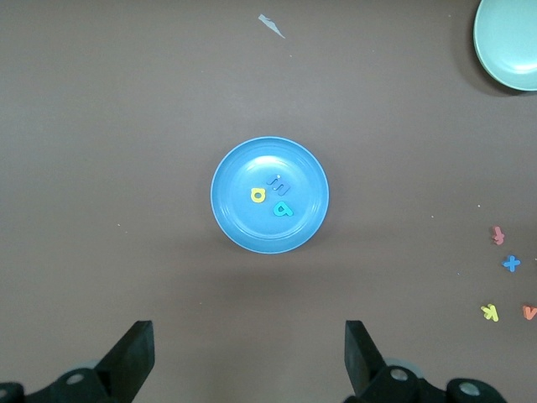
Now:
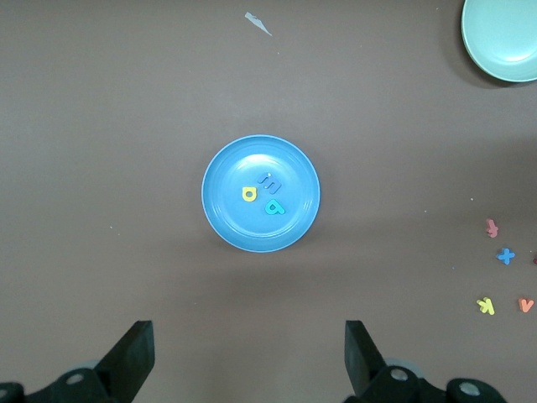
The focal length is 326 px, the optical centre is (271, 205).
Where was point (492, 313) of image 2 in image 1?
[495, 320]
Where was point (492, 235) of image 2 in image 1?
[498, 242]
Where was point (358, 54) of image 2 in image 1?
[370, 59]
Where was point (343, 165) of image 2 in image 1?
[352, 169]
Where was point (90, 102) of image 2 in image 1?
[101, 100]
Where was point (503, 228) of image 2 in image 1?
[509, 236]
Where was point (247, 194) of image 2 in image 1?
[256, 195]
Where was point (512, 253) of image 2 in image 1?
[517, 261]
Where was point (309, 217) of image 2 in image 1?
[317, 220]
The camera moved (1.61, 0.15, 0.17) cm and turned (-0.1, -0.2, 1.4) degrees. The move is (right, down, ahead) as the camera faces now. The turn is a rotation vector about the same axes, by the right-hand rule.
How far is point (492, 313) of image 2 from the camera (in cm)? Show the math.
Match in image 1: (495, 320)
Lens distortion: small
Without the rotation = (495, 320) rotated by (0.1, 0.2, -1.4) degrees = (499, 314)
Parallax in x = 499 − 492 = 7 px, too small to triangulate
Estimated depth ≈ 59.4 cm
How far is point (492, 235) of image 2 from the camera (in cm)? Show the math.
Match in image 1: (498, 242)
Lens distortion: small
Without the rotation = (498, 242) rotated by (0.1, 0.2, -1.4) degrees = (500, 236)
Parallax in x = 500 − 492 = 8 px, too small to triangulate
Estimated depth ≈ 57.3 cm
